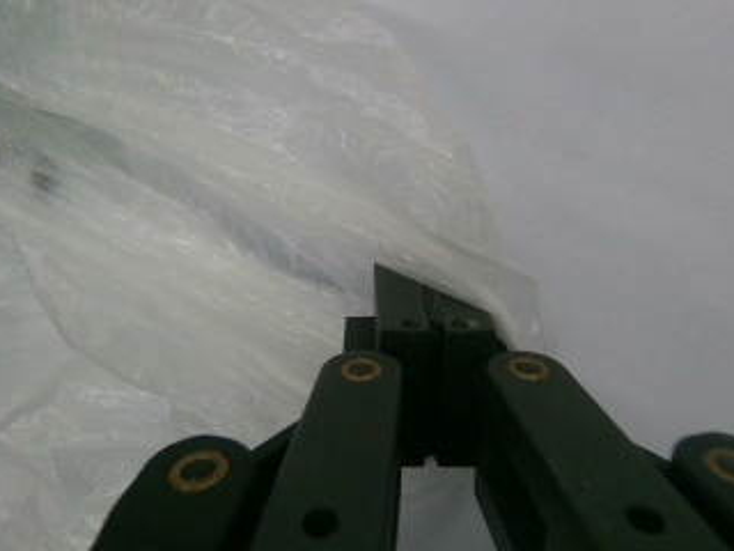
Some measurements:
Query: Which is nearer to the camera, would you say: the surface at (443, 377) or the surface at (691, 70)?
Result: surface at (443, 377)
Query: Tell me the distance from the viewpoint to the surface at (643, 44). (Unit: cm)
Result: 11.3
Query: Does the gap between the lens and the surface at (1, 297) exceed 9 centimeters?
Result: Yes.
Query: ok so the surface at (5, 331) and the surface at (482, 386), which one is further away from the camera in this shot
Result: surface at (5, 331)
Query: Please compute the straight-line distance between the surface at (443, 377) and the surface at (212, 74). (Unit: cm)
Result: 9.5
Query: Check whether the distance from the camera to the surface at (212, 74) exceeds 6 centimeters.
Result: Yes.
